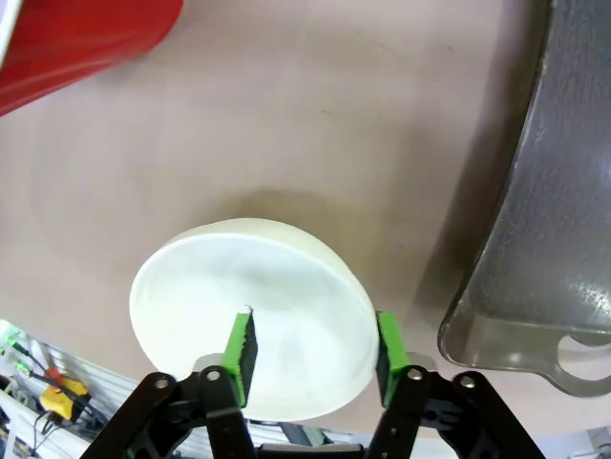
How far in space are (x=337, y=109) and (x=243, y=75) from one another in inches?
1.72

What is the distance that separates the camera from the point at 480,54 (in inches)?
4.76

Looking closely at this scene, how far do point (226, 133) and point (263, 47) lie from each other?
0.043 meters

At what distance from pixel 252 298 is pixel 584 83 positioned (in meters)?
0.196

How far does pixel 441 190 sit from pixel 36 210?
24.9 cm

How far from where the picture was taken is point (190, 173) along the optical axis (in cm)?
16.2

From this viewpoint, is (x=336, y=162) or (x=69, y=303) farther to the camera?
(x=69, y=303)

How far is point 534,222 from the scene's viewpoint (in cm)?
15.0

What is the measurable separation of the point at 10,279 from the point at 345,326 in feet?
0.949

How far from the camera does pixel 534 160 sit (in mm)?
135

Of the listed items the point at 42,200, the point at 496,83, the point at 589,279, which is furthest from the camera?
the point at 42,200

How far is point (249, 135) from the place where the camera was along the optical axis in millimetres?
151

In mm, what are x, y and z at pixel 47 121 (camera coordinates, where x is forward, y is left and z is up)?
(155, 152, 68)

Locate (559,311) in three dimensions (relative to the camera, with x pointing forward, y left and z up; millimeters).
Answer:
(173, -159, -47)

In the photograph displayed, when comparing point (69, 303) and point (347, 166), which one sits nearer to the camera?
point (347, 166)

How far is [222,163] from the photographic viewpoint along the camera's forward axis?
0.520ft

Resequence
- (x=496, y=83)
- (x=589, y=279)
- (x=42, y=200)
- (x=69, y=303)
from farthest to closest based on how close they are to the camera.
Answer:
(x=69, y=303) → (x=42, y=200) → (x=589, y=279) → (x=496, y=83)

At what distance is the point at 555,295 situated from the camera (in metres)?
0.168

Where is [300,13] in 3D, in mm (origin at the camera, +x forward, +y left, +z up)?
(123, 3, 92)

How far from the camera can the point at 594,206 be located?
0.459 ft

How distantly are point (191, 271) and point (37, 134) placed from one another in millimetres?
135

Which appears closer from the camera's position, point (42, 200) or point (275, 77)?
point (275, 77)

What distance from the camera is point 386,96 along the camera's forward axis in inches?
5.36
